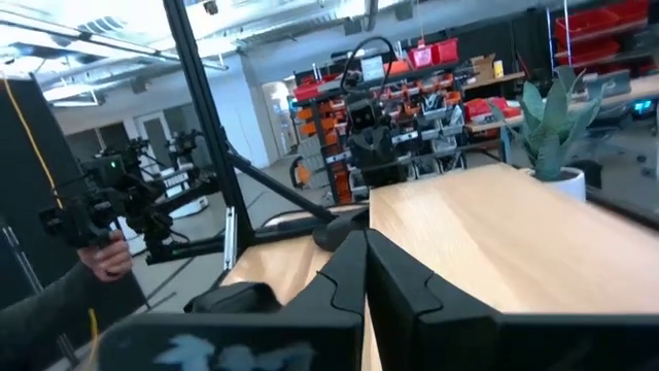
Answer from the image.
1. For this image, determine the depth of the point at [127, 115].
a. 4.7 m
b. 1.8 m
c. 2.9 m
a
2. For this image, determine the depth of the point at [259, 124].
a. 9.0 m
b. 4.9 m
b
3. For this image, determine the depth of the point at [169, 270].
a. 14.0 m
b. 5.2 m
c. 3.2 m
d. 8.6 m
c
